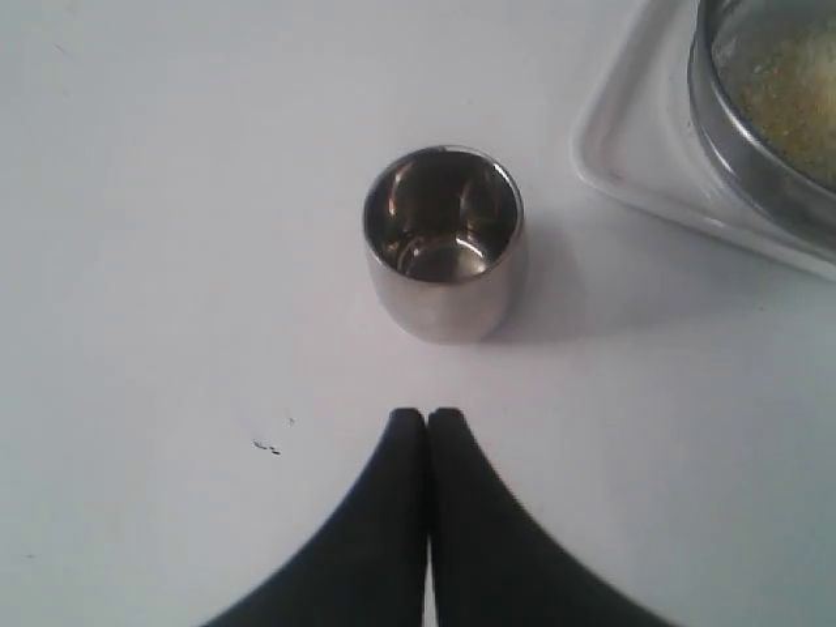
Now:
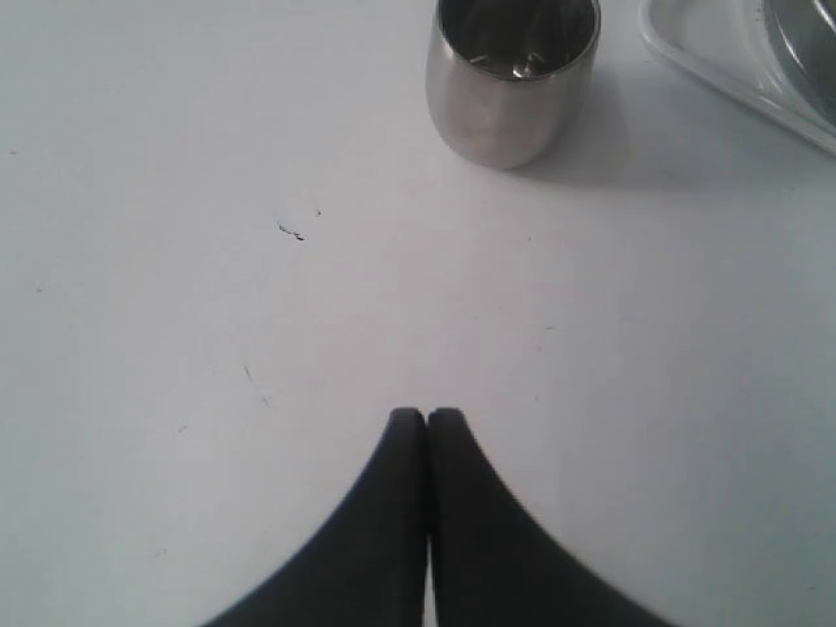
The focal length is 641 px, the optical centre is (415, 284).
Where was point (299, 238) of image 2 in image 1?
[276, 452]
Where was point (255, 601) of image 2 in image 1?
on the gripper
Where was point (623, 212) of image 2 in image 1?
[596, 362]
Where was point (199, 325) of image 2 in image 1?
[186, 574]
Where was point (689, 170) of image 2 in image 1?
[653, 305]
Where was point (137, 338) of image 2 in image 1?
[126, 600]
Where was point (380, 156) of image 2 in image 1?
[345, 348]
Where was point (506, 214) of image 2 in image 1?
[479, 387]
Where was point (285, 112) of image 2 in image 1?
[246, 321]
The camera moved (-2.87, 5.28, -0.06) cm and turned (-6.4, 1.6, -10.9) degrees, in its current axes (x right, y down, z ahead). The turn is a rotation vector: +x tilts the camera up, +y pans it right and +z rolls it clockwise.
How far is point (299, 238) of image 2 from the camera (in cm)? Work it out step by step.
Same point in image 1: (276, 452)
Lens distortion: small
With the camera's turn undone = (276, 452) rotated by (6.4, -1.6, 10.9) degrees = (238, 348)
Disparity in y = 348 - 238 = 110 px
Pixels from centre = 348 - 284 = 64 px
Depth = (focal length * move down - pixels from centre * move ahead) / disparity = (641 * 5.28 - 64 * (-0.06)) / 110 = (3384.48 - (-3.84)) / 110 = 3388.32 / 110 = 30.8 cm
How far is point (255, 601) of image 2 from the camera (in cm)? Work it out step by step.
Same point in image 1: it moves with the camera, so can't triangulate
Estimated depth: about 6.3 cm
